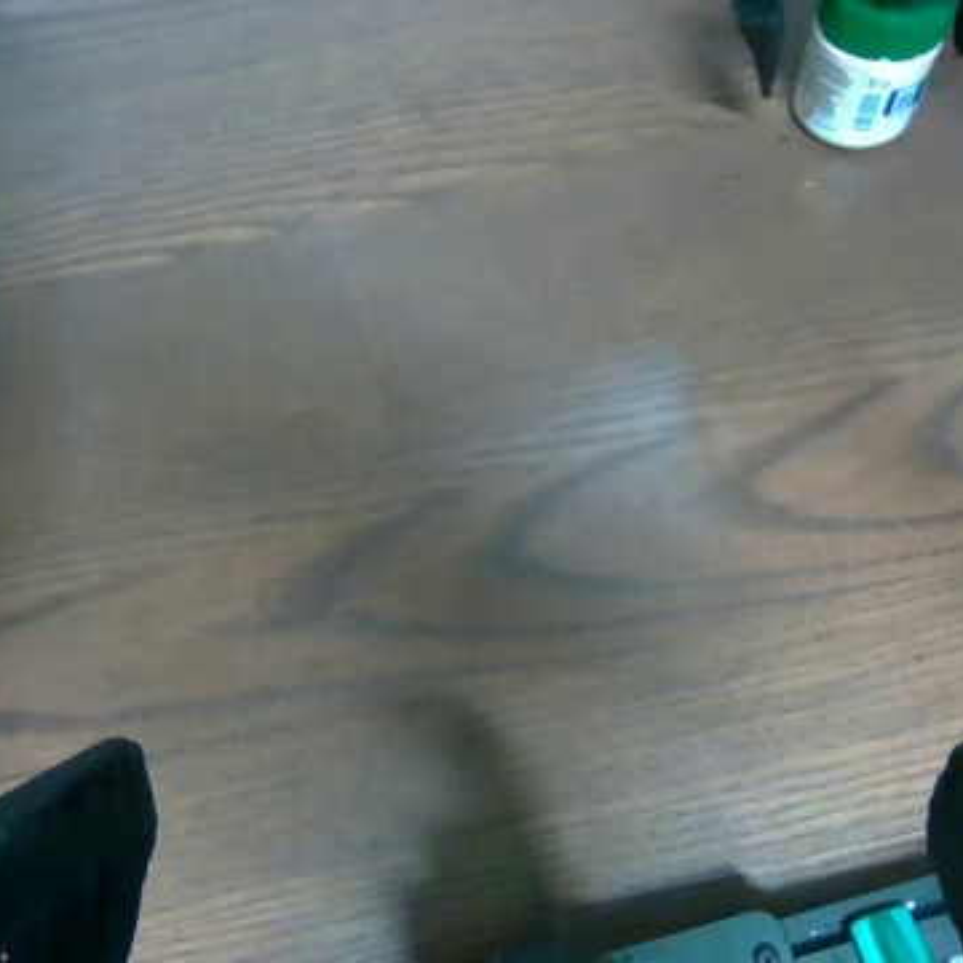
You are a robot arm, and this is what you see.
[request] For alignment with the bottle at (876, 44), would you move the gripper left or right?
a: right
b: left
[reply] a
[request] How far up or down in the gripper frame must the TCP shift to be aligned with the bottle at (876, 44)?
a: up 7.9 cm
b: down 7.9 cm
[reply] a
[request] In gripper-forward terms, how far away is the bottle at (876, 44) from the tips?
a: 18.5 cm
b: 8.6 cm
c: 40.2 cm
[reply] c
